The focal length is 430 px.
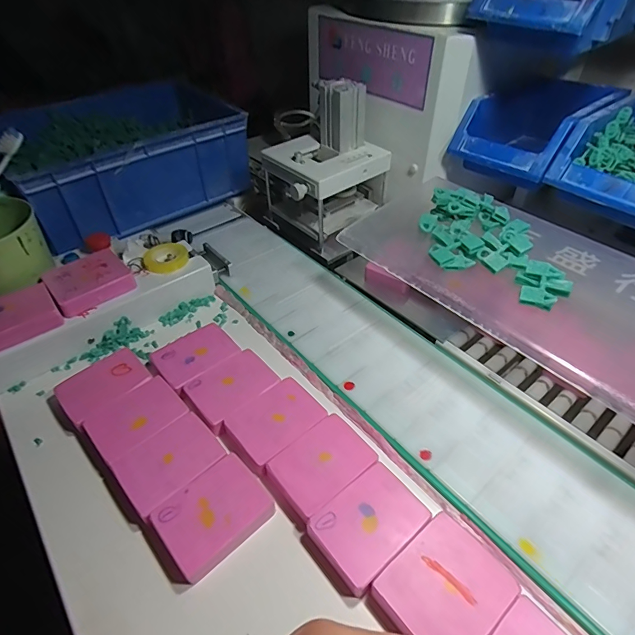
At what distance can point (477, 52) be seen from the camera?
1.561ft

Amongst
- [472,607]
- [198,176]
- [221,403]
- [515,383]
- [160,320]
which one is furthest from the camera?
[198,176]

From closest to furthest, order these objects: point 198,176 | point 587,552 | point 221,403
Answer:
point 587,552 < point 221,403 < point 198,176

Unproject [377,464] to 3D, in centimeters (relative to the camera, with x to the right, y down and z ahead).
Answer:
(4.9, 12.0, 34.6)

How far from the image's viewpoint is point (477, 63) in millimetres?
485

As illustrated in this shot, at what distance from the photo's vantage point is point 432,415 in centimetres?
39.1

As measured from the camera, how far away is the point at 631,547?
0.31 m

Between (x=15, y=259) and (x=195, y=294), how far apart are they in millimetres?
182

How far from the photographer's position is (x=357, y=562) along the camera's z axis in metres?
0.29

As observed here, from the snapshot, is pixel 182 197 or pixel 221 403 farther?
pixel 182 197

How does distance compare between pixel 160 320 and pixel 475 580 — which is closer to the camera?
pixel 475 580

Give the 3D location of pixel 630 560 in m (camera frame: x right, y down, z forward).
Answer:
(0.222, 0.172, 0.301)

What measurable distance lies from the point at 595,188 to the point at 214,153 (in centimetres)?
50.1

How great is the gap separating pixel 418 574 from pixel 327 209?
1.510 feet

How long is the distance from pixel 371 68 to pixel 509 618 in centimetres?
59.2

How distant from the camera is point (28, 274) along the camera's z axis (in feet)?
1.49

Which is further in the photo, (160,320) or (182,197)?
(182,197)

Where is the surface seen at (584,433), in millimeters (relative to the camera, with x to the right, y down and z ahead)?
(244, 106, 389)

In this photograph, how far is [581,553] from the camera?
30.6cm

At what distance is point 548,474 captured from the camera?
0.35 metres

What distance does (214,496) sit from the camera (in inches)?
12.99

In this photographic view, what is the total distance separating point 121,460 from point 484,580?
28.9cm

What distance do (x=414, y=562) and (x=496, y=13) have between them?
0.50 metres
